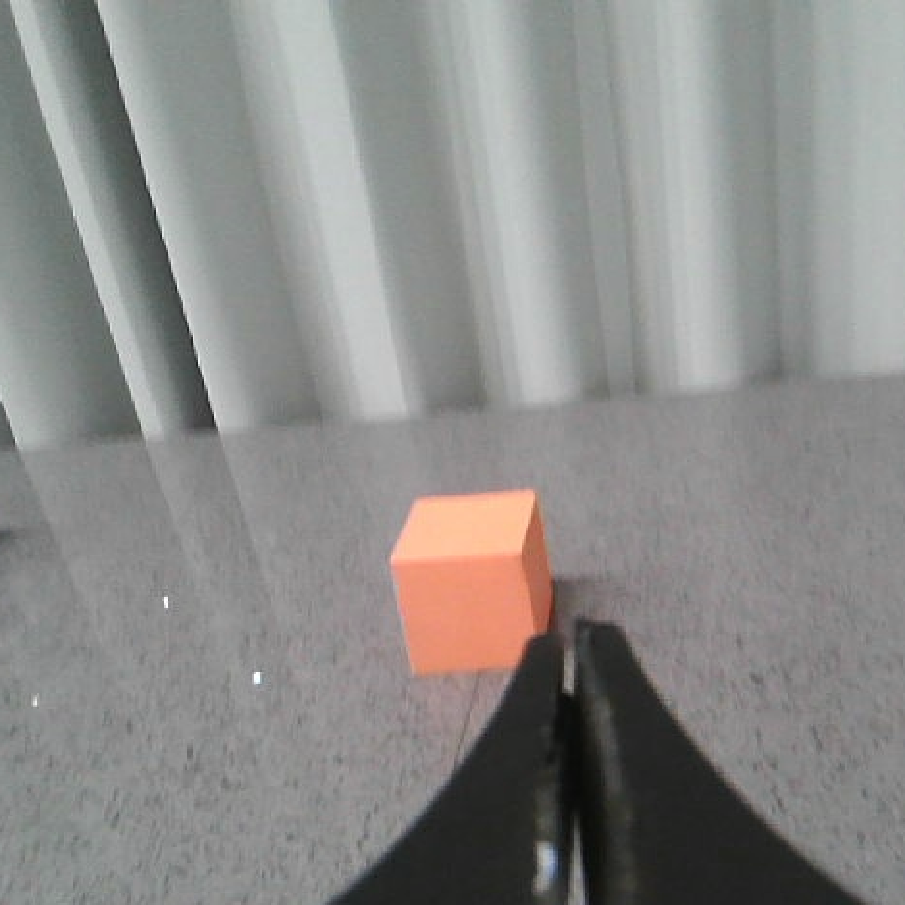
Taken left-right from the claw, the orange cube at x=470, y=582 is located 4.4 centimetres to the left.
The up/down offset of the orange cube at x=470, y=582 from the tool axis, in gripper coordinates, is 13.5 centimetres down.
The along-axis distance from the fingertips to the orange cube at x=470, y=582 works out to 27.2 centimetres.
